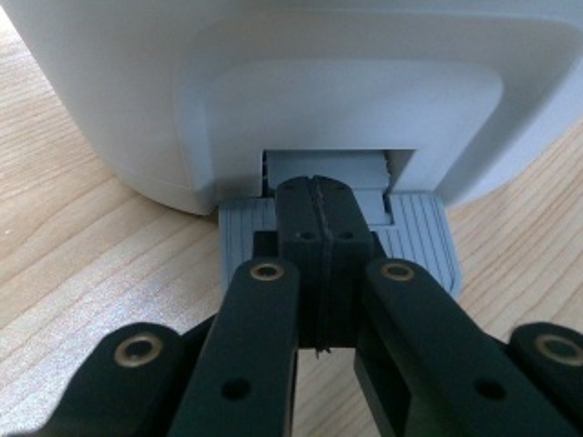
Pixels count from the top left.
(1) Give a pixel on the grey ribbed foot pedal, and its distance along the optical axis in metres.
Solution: (421, 239), 0.104 m
